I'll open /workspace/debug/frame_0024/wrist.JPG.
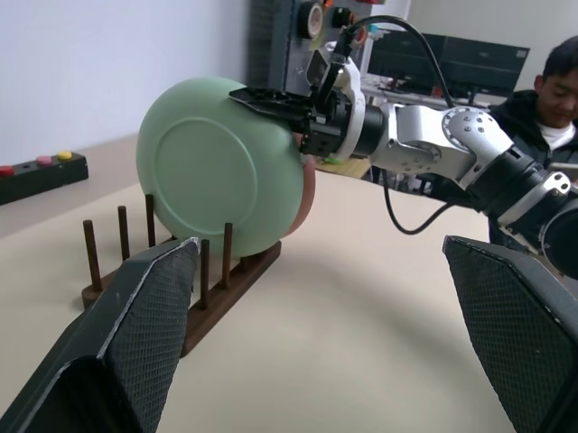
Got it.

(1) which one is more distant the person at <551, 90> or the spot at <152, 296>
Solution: The farther one is the person at <551, 90>.
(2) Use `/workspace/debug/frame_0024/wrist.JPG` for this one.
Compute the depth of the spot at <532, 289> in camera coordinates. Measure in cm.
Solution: Around 6.7 centimetres.
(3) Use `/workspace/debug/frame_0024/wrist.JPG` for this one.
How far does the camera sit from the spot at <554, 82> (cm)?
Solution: 95.7 centimetres from the camera.
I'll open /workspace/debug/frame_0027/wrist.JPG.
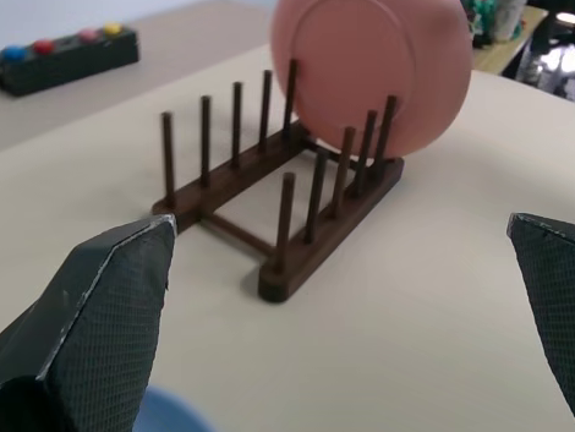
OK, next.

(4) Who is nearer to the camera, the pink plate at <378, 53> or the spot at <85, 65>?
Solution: The pink plate at <378, 53>, I think.
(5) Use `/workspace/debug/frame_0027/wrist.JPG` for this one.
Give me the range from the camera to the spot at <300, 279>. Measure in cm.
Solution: I'd say 33.3 centimetres.
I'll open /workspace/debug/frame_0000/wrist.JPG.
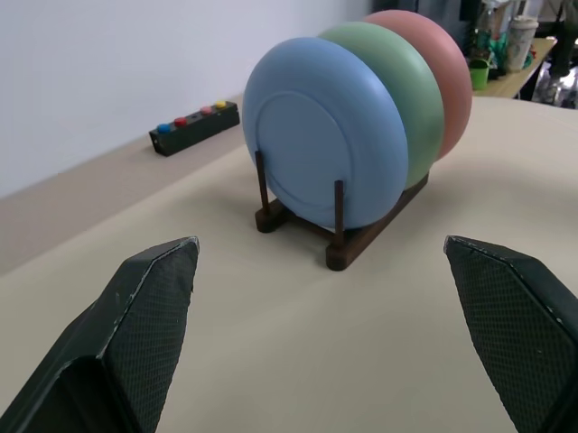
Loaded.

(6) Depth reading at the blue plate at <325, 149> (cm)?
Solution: Depth: 30.1 centimetres.
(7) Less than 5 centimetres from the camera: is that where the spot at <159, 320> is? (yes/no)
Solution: No.
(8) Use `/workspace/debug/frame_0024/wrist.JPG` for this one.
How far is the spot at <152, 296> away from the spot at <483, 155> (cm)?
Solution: Around 33.1 centimetres, point to point.
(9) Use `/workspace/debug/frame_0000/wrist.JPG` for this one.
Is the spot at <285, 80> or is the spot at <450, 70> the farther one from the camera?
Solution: Probably the spot at <450, 70>.
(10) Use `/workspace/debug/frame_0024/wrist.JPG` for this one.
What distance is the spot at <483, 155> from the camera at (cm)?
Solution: The camera is 32.2 centimetres from the spot at <483, 155>.
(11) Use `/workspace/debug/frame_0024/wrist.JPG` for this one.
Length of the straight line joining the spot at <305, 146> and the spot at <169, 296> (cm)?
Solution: Straight line: 26.9 centimetres.
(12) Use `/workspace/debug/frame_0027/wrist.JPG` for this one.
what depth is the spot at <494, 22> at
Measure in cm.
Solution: About 118.5 centimetres from the camera.
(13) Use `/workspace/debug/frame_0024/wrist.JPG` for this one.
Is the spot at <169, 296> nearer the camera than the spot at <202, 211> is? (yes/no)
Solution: Yes.
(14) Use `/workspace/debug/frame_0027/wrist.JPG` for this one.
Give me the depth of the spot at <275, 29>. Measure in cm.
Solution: The camera is 42.1 centimetres from the spot at <275, 29>.
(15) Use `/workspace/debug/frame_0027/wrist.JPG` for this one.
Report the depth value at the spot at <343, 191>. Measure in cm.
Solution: Somewhere near 37.5 centimetres.
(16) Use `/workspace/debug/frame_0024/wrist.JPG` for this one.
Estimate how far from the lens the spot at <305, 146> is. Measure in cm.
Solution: Around 33.3 centimetres.
